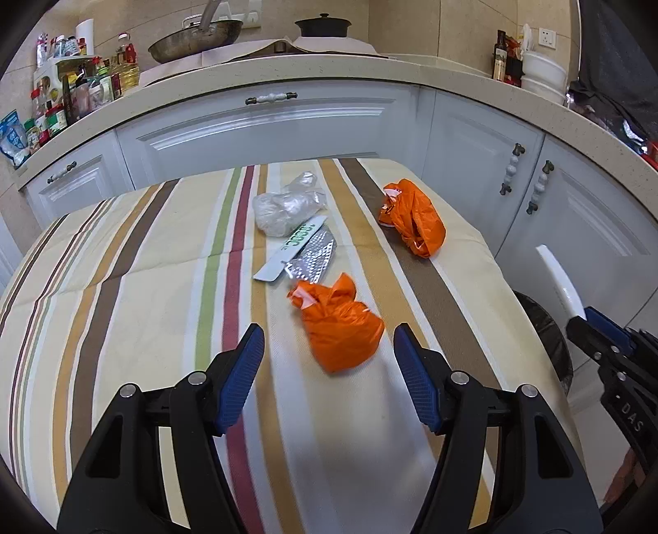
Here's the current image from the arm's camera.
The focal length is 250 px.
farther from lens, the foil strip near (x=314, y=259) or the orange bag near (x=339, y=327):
foil strip
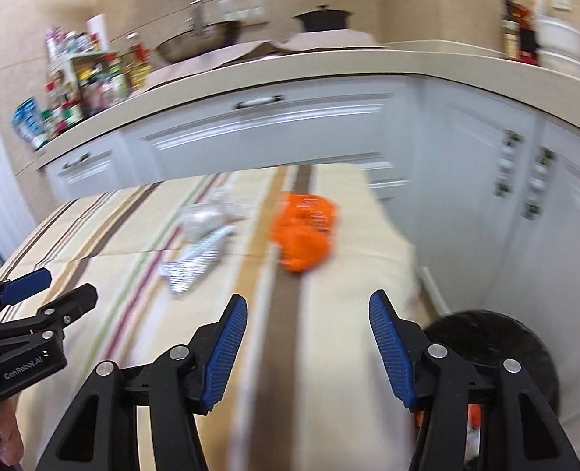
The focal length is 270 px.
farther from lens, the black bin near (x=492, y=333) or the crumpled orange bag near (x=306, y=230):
black bin
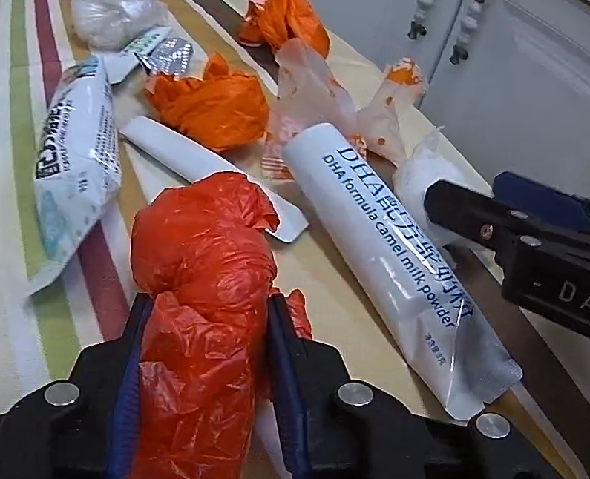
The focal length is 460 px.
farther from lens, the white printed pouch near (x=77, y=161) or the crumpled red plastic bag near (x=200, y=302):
white printed pouch
